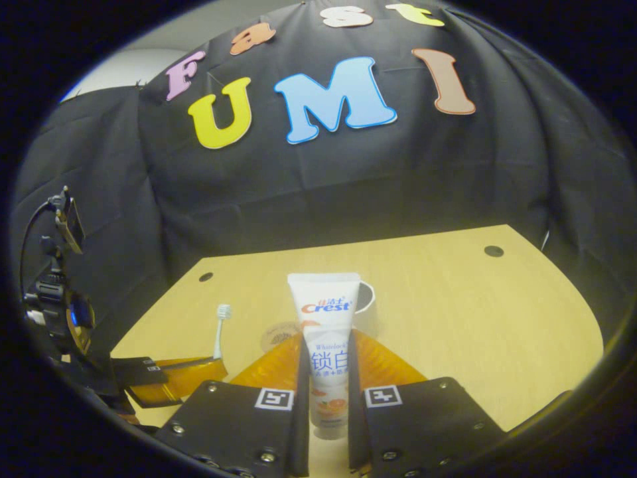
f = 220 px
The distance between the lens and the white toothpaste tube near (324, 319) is 126mm.
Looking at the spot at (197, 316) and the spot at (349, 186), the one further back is the spot at (349, 186).
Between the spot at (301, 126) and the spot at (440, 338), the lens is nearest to the spot at (440, 338).
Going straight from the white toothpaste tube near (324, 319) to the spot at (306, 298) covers 19mm.
